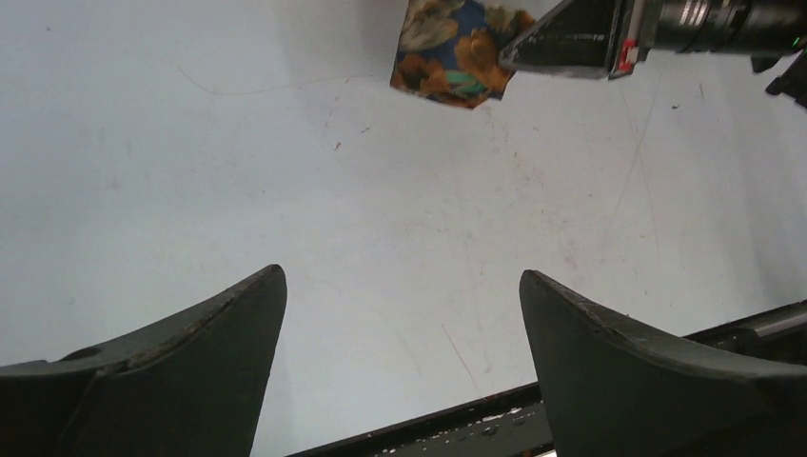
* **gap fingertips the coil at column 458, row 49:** 8.1 inches
